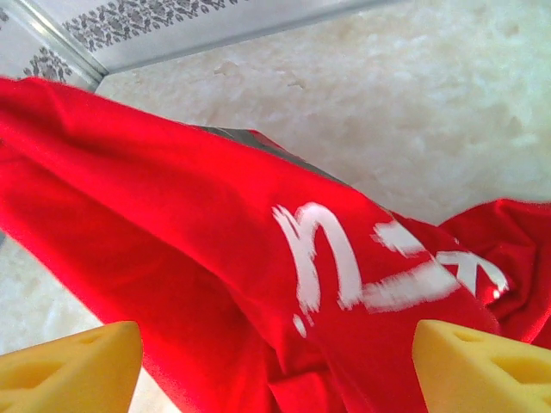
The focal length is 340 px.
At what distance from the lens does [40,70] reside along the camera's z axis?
69.4cm

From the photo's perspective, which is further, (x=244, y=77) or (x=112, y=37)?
(x=112, y=37)

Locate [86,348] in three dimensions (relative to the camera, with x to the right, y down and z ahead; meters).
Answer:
(-0.041, 0.030, 0.073)

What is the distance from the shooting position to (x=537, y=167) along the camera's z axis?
0.841 feet

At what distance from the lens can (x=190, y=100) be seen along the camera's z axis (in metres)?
0.525

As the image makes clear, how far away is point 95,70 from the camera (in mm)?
765

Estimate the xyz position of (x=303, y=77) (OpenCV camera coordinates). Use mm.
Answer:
(35, -170, 430)

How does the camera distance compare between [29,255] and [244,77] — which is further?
[29,255]

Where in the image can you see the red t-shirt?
[199, 231]

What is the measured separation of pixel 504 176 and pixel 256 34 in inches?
17.01

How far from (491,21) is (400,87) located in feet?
0.351

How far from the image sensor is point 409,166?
30.6 cm

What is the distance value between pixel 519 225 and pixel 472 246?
0.031 meters

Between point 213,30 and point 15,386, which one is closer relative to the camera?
point 15,386

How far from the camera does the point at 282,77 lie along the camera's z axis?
44.7 centimetres

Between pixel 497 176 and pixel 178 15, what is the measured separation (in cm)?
56.1

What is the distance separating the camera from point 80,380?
6.6cm

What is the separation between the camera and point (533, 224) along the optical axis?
0.700ft
